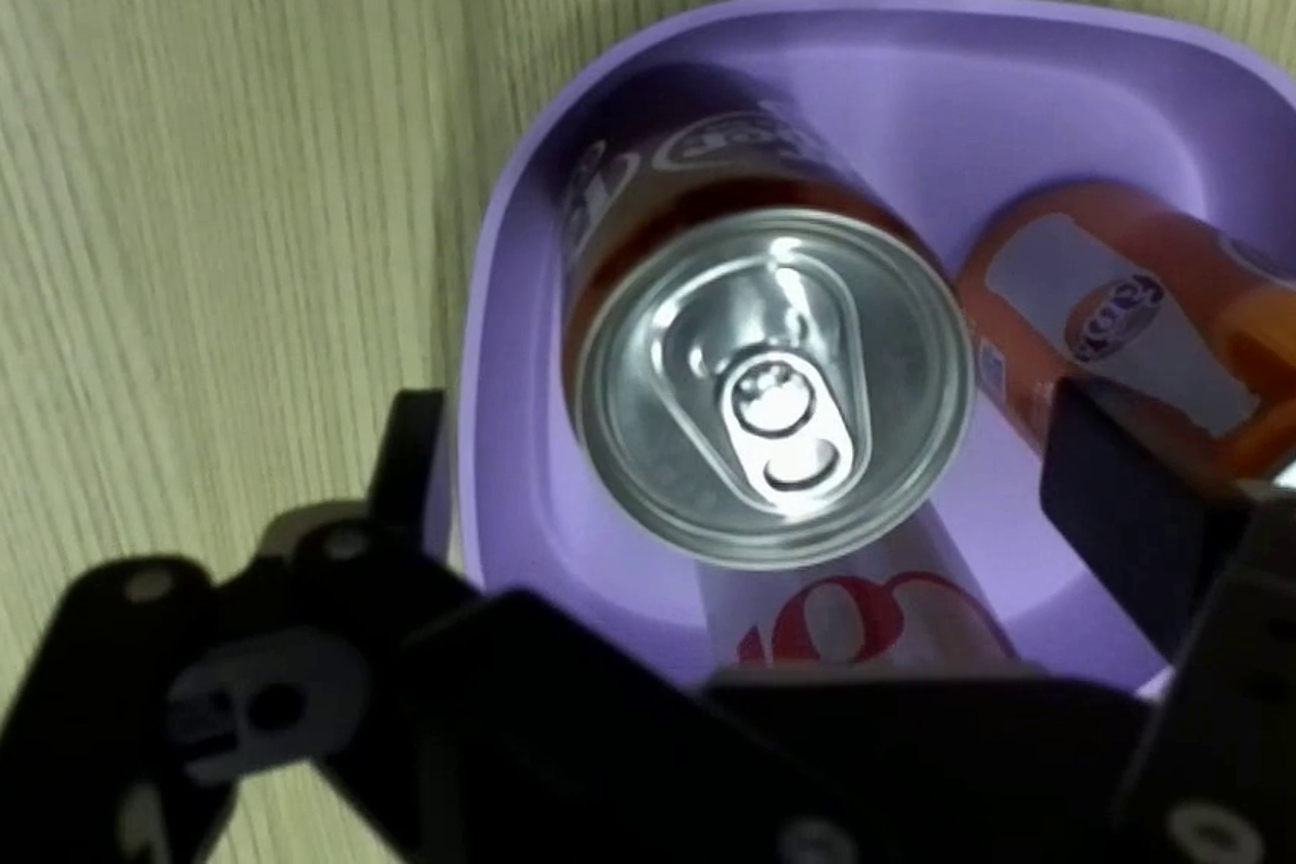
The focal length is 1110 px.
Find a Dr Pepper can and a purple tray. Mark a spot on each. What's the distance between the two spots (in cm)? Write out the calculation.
Dr Pepper can: pixel (769, 393), depth ~ 15.5 cm
Purple tray: pixel (987, 96), depth ~ 24.1 cm
Gap in the image plane ~ 8.7 cm
Depth gap = 24.1 - 15.5 = 8.6 cm
Distance = sqrt(gap in the image plane**2 + depth gap**2) = sqrt(8.7**2 + 8.6**2) = 12.2 cm
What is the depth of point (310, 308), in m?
0.262
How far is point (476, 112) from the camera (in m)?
0.245
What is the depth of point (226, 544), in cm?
28.8
